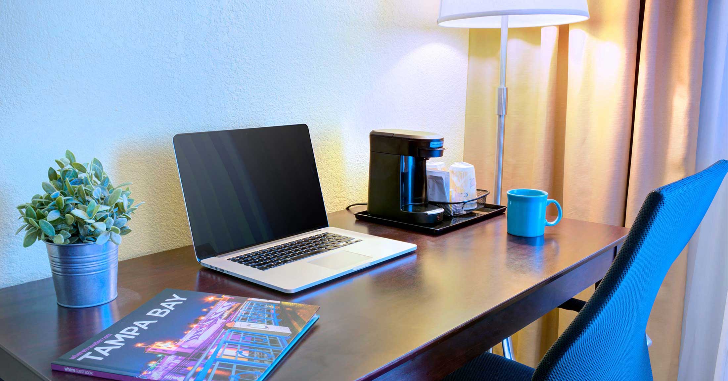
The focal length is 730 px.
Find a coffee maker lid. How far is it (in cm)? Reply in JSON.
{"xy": [405, 134], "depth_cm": 160.9}
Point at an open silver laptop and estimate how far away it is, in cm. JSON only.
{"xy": [267, 210], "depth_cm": 148.5}
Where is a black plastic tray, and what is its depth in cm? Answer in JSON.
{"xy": [445, 221], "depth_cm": 165.4}
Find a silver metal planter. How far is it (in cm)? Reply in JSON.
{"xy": [84, 273], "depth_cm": 115.3}
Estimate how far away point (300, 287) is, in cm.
122.8
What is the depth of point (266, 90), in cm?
159.5
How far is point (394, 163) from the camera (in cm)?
162.6
